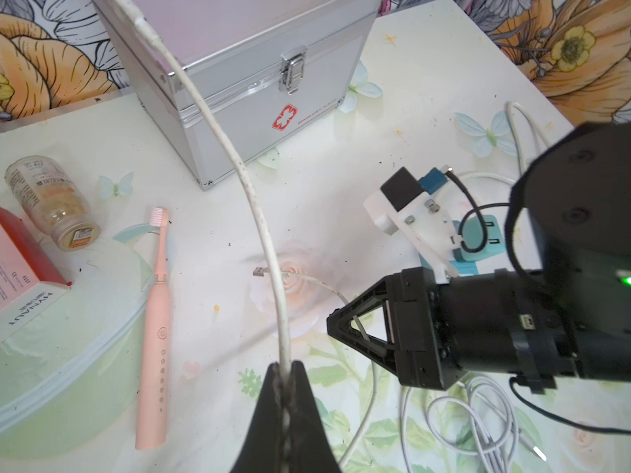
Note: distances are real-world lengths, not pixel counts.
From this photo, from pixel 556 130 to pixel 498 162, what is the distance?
0.492 ft

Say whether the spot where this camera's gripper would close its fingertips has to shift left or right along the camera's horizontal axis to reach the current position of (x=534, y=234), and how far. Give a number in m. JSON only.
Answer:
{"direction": "right", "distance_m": 0.100}

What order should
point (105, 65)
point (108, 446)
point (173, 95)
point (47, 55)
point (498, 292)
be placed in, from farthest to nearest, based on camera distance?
point (105, 65) → point (47, 55) → point (108, 446) → point (173, 95) → point (498, 292)

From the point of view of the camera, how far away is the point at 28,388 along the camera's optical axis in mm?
230

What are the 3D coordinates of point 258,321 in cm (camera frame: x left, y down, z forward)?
(6.7, 9.0, 29.7)

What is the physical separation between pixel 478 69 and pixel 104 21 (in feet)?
1.92

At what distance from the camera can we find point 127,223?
0.968 feet

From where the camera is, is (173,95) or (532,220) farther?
(173,95)

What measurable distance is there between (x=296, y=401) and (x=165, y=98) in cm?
24.2

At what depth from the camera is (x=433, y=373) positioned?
0.16 metres

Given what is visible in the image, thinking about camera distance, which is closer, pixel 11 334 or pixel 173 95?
pixel 173 95

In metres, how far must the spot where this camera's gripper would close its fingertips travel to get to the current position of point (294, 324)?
0.21

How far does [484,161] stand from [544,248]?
15.13 inches

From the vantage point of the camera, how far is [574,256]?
106mm

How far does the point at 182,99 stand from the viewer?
0.20 metres

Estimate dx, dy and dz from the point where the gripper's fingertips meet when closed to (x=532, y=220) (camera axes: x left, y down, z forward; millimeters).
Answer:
(-95, -54, 19)

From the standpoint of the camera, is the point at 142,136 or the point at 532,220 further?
the point at 142,136

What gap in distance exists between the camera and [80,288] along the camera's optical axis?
0.866 ft

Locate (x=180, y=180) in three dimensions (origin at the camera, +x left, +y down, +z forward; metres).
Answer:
(0.177, -0.068, 0.326)

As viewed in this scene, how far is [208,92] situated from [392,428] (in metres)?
0.36

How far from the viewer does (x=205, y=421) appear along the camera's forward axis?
0.26 m

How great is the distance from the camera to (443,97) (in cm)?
47.3

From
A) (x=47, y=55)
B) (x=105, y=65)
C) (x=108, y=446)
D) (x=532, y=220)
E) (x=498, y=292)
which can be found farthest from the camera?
(x=105, y=65)

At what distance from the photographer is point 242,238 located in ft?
1.05

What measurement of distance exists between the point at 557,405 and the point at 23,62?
0.73 meters

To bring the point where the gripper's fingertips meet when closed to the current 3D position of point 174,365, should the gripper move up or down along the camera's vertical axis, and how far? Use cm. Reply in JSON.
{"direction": "down", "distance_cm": 7.8}

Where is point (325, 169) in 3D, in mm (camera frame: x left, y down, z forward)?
(-12, -89, 378)
